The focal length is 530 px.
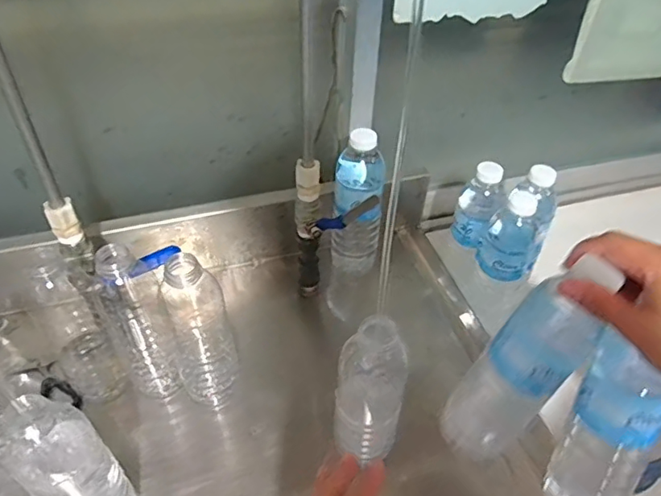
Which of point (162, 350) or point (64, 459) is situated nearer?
point (64, 459)

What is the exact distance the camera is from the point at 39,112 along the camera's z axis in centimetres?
62.5

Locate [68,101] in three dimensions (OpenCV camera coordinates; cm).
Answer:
(-30.8, -17.2, 62.9)

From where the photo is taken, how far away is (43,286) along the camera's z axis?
47.7cm

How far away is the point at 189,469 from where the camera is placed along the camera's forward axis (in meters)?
0.625

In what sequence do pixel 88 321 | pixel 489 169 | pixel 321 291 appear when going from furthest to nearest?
pixel 321 291
pixel 489 169
pixel 88 321

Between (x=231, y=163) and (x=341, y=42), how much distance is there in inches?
8.72

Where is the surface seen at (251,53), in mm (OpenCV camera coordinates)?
(-124, -305, 836)

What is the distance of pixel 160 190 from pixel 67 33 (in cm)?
25.9

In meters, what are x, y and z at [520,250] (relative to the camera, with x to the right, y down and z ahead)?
(0.228, 0.002, 0.633)

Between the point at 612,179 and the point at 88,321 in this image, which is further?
the point at 612,179

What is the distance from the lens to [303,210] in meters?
0.611

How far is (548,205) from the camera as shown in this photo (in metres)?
0.653

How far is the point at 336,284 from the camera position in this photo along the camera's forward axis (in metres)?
0.753

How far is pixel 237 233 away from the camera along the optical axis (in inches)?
27.72

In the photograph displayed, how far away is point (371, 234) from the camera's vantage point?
28.10 inches

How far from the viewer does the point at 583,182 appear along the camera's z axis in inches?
36.23

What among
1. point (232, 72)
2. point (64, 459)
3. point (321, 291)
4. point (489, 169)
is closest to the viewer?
point (64, 459)

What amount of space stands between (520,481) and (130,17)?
777 millimetres

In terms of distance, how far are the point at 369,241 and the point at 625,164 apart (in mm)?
525

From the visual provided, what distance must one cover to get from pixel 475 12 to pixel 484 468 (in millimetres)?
520

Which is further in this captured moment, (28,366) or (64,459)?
(28,366)

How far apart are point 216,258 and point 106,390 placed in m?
0.208
